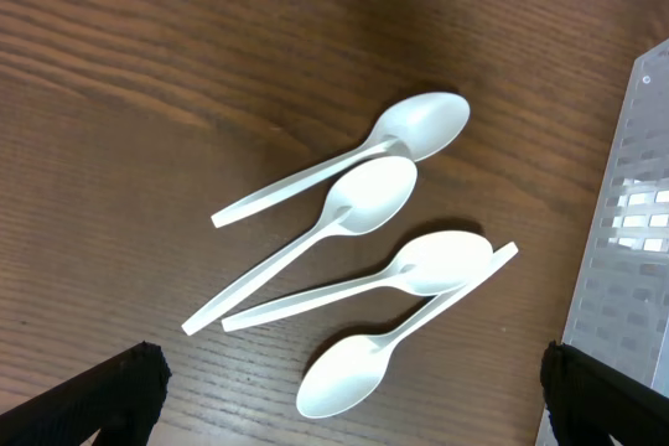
tool tip to the white plastic spoon @ (369, 192) (millimetres): 158
